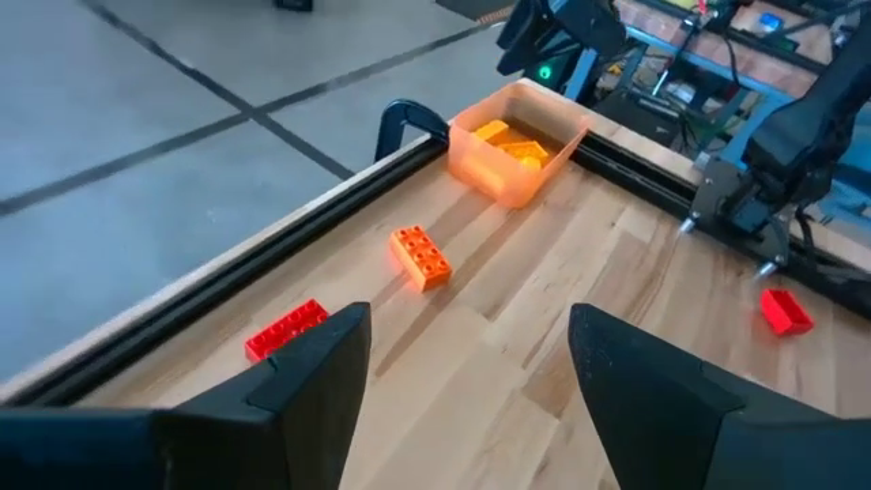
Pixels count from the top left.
[request] Which way in the image should the orange block at (415, 251) be dragged so it ends up nearer the red block at (276, 328), right or left?
[reply] left
[request] If you packed items into a bag while scanning the picture left to right, would the orange block at (415, 251) go in after the red block at (276, 328)?
[reply] yes
